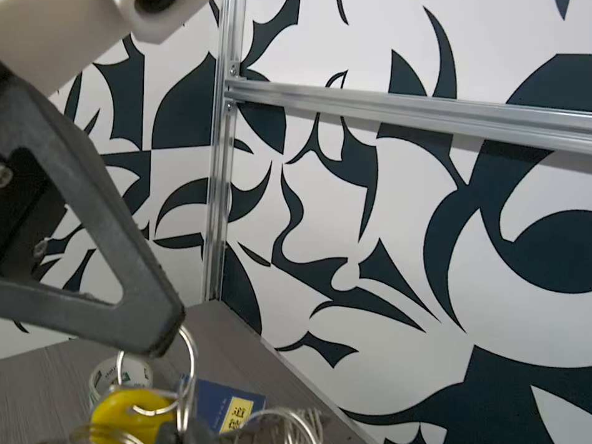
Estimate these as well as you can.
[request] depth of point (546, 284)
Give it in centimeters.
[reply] 48.4 centimeters
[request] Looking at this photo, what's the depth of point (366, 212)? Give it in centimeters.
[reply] 61.7 centimeters
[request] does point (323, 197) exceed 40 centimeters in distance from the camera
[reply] yes
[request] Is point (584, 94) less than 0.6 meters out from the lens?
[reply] yes
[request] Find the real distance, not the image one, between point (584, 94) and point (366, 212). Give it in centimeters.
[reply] 25.1 centimeters
